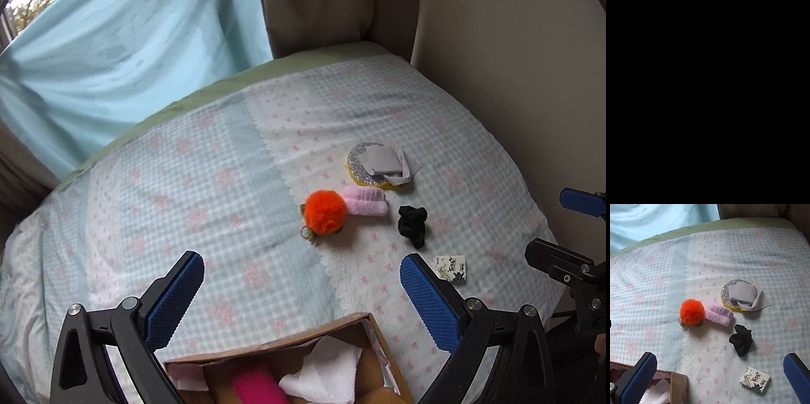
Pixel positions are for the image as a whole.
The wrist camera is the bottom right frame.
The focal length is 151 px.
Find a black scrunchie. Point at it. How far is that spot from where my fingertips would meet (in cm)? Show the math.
Where the fingertips would meet: pixel (719, 352), depth: about 12.9 cm
Black scrunchie: pixel (741, 339), depth: about 37.7 cm
Ahead = object depth - fingertip depth = 37.7 - 12.9 = 24.8 cm
Right of the fingertips: about 5.7 cm
Down from the fingertips: about 3.8 cm
Total distance = sqrt(ahead^2 + right^2 + down^2) = sqrt(24.8^2 + 5.7^2 + 3.8^2) = 25.7 cm
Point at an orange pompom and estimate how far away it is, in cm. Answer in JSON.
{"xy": [692, 312], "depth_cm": 40.8}
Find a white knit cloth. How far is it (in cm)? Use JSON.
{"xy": [653, 401], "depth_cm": 30.6}
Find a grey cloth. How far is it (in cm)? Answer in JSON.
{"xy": [744, 295], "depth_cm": 44.5}
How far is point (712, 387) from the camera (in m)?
0.36
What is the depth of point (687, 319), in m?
0.41
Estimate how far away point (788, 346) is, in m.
0.37
